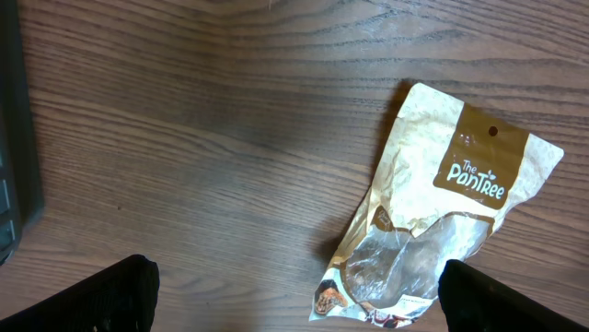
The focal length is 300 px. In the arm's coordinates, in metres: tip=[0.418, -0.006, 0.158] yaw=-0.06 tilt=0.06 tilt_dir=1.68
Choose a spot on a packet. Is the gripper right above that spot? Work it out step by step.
Packet: at (465, 165)
Spot straight below the gripper: (297, 130)
Error right in the image ≈ 0.131 m
Error up in the image ≈ -0.018 m
Image right, in the arm's axes = (cos(yaw), sin(yaw)) = (cos(-0.06), sin(-0.06)) = (0.998, -0.060)
Image up, in the arm's axes = (-sin(yaw), cos(yaw)) = (0.060, 0.998)
Move = error right * image right + error up * image up = 0.131 * (0.998, -0.060) + (-0.018) * (0.060, 0.998) = (0.130, -0.026) m
Goal = tip + move = (0.418, -0.006) + (0.130, -0.026) = (0.548, -0.032) m
Length of the move = sqrt(0.130^2 + (-0.026)^2) = 0.133 m
Lined up (within 0.02 m)? 0.133 >= 0.02, so no
